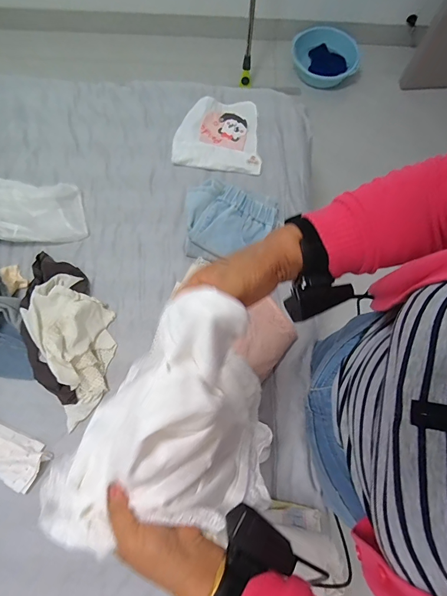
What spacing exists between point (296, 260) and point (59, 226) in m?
0.692

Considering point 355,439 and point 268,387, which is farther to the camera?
point 268,387

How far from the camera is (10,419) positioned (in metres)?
0.730

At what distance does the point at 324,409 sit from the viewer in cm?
43.7

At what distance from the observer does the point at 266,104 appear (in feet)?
3.153

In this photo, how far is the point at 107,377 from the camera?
75.0cm

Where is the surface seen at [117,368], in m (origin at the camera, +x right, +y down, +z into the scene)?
(-0.228, 0.152, 0.765)

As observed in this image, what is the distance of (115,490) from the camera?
36.1cm

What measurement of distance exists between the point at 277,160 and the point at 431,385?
31.01 inches

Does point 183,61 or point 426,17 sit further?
point 426,17

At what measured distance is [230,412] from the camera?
1.652ft

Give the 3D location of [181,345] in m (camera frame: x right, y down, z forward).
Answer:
(-0.037, 0.042, 0.311)

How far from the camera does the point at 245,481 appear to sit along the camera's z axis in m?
0.470

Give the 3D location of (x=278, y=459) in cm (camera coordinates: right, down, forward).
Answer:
(11.3, 33.5, 73.3)

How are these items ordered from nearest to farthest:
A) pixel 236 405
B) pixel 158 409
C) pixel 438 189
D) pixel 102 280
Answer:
pixel 158 409
pixel 438 189
pixel 236 405
pixel 102 280

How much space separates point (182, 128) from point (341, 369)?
751 millimetres

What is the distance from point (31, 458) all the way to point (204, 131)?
851 mm

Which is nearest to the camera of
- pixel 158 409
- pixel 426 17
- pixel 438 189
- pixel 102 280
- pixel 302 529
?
pixel 158 409

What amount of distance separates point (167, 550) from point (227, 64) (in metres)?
1.987

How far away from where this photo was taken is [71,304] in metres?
0.726

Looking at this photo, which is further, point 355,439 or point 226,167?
point 226,167

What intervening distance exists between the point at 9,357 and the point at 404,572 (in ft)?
2.636

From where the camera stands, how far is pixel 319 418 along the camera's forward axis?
441 millimetres
